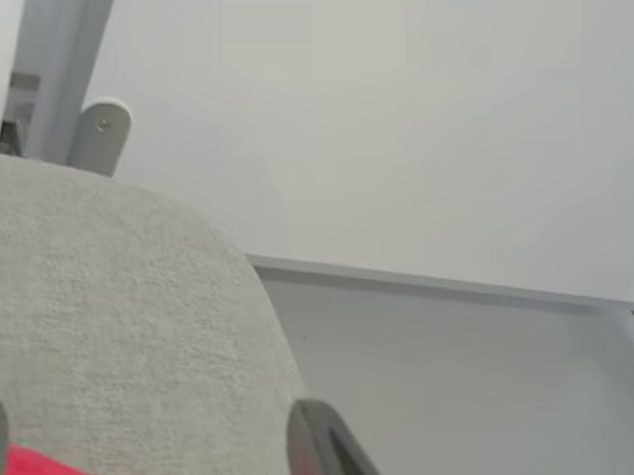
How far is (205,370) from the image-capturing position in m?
0.329

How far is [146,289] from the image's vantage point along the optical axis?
1.149 ft

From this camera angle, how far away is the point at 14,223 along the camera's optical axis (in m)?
0.333

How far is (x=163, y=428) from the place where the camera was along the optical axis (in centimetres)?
29.3

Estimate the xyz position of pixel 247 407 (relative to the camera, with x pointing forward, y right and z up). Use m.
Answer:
(0.328, -0.032, -0.081)

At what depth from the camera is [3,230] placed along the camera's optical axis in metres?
0.324

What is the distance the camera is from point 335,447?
0.313ft

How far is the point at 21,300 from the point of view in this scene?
0.981ft

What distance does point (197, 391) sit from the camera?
318 mm

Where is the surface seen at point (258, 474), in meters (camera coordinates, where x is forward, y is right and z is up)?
(0.305, -0.024, -0.105)

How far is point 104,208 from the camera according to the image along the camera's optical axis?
1.243ft
